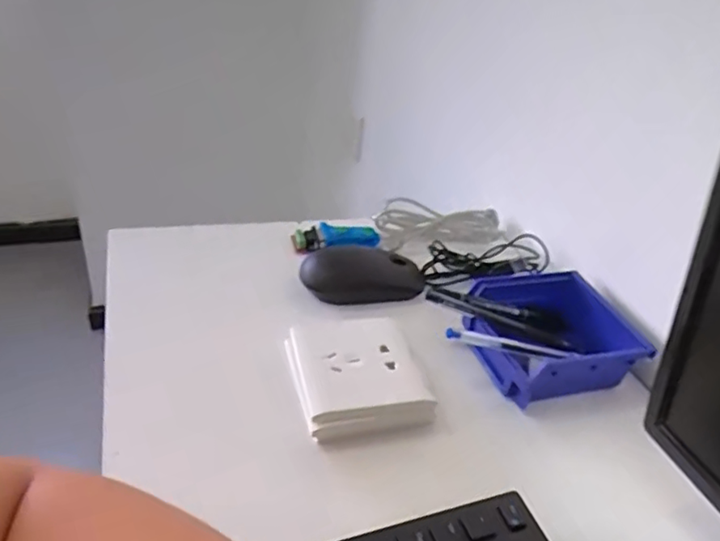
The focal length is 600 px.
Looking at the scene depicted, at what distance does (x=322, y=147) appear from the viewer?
0.57 meters

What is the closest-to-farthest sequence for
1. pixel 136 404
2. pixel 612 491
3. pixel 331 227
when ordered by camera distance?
pixel 612 491 → pixel 136 404 → pixel 331 227

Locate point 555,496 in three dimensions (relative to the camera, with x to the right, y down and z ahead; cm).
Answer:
(12.6, 14.6, 38.9)

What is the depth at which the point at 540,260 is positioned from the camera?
57.6 centimetres

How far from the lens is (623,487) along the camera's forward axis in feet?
1.28

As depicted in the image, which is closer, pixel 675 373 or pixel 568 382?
pixel 675 373

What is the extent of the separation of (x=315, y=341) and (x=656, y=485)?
9.58 inches

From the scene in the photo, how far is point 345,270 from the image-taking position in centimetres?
51.7

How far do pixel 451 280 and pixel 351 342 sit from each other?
0.569 ft

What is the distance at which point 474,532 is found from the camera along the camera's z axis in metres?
0.33

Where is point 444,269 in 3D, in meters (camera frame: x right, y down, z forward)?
(0.079, -0.001, 0.560)

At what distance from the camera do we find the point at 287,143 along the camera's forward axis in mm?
492

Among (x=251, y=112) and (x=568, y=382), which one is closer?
(x=251, y=112)

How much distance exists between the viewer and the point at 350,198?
2.257 feet

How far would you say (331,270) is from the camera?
515mm

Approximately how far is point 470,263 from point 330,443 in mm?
236

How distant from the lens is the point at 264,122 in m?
0.42

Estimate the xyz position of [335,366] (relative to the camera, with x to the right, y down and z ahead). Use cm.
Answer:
(-1.7, 6.5, 40.9)

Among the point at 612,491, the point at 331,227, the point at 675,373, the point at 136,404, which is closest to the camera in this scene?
the point at 675,373

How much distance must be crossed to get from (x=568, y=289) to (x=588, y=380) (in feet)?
0.31

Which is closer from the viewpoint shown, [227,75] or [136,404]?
[227,75]

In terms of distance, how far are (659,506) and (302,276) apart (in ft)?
1.02

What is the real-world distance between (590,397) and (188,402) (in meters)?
0.31
